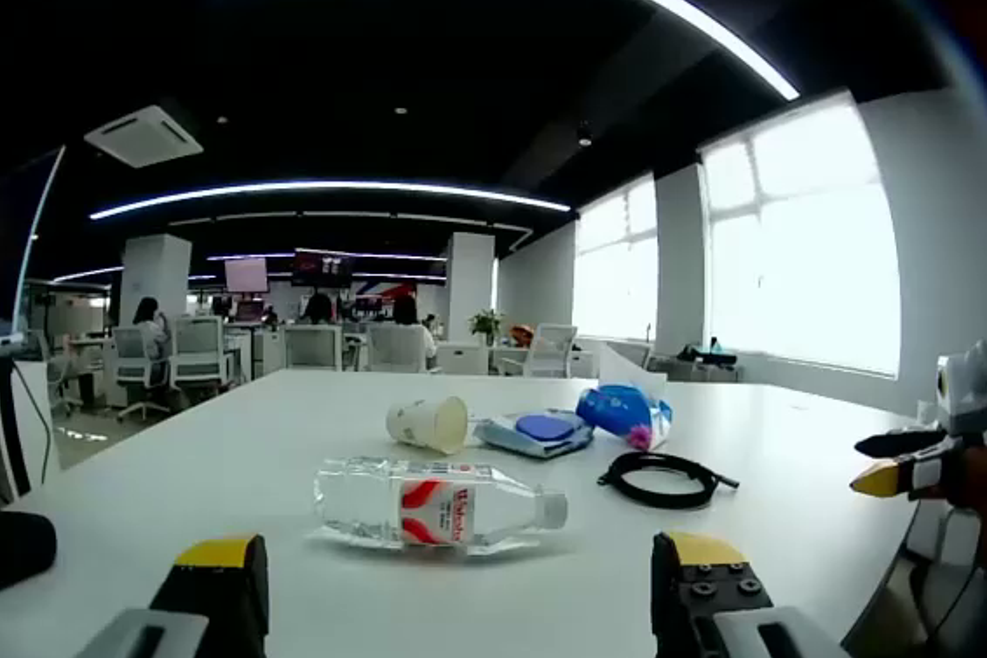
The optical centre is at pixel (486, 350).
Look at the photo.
The camera defines the axes x forward, y left, z up. What's the position of the paper cup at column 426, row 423 relative to it in cm? -> (43.3, 5.0, -6.6)
What are the coordinates, in cm, of the bottle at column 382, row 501 in a camera-centered frame with axes x forward, y left, z up? -> (22.8, 5.7, -8.9)
